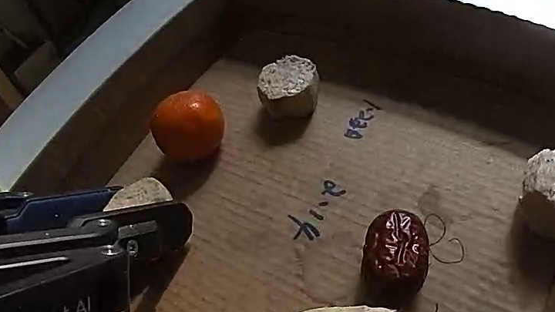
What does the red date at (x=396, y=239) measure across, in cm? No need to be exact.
It's about 2 centimeters across.
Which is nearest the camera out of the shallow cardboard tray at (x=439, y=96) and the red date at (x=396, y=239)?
Should be the red date.
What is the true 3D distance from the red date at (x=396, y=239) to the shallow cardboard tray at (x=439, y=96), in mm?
Close to 80 millimeters.
